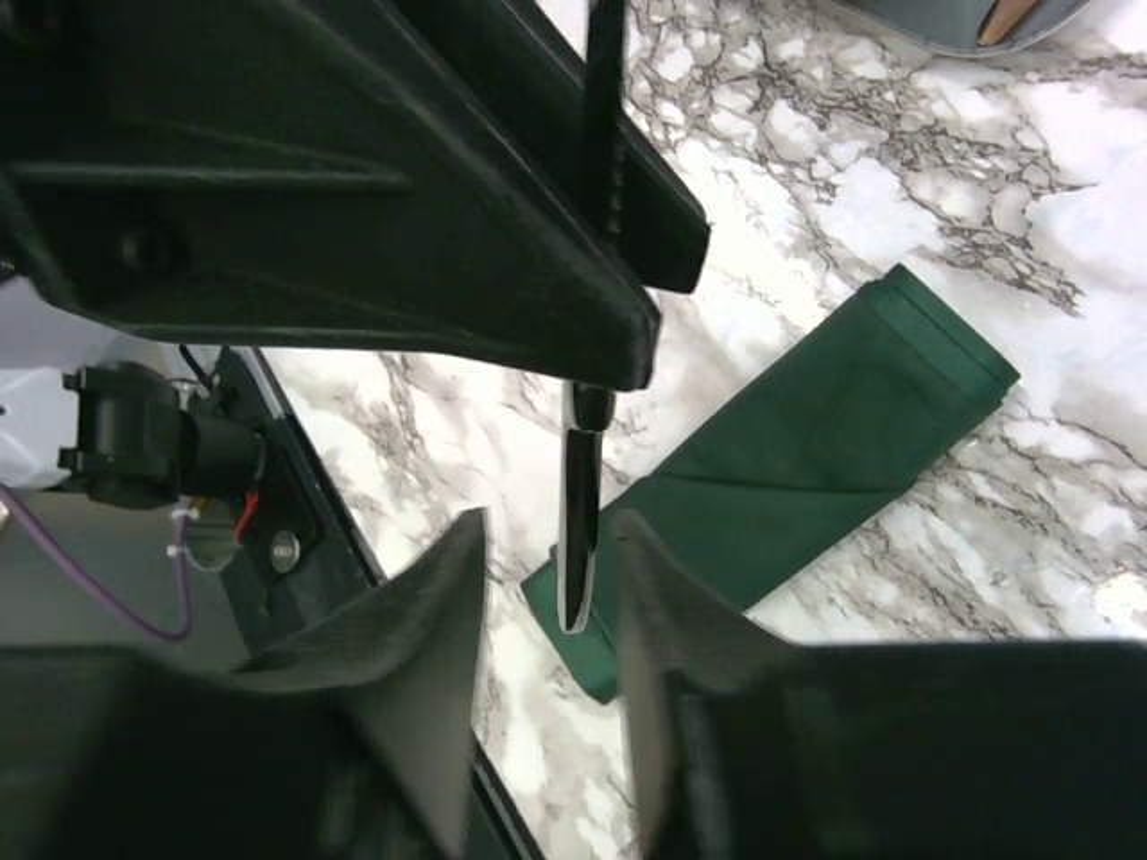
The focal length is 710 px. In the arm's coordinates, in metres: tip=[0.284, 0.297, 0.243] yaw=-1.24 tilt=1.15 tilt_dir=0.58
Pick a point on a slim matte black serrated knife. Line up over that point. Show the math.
Slim matte black serrated knife: at (586, 407)
Going straight down, the gripper lands at: (782, 556)
Offset right in the image: about 0.027 m (measured parallel to the ground, though from here the point appears left of the landing spot)
Offset up in the image: about 0.015 m
Image right, in the arm's axes = (cos(yaw), sin(yaw)) = (cos(-1.24), sin(-1.24)) = (0.325, -0.946)
Image up, in the arm's axes = (-sin(yaw), cos(yaw)) = (0.946, 0.325)
Move = offset right * image right + offset up * image up = 0.027 * (0.325, -0.946) + 0.015 * (0.946, 0.325) = (0.023, -0.021) m
New position = tip + move = (0.284, 0.297) + (0.023, -0.021) = (0.307, 0.276) m
Length of the move = sqrt(0.023^2 + (-0.021)^2) = 0.031 m
Lined up to begin with (within 0.02 m)? 0.031 >= 0.02, so no
